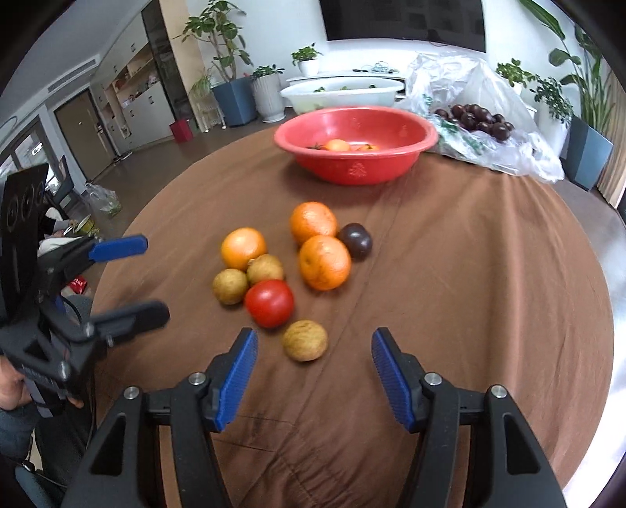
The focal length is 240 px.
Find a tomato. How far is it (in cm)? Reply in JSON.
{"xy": [268, 300], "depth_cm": 14.7}
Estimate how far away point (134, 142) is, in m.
3.005
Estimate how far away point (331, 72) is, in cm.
156.6
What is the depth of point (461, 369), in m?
0.119
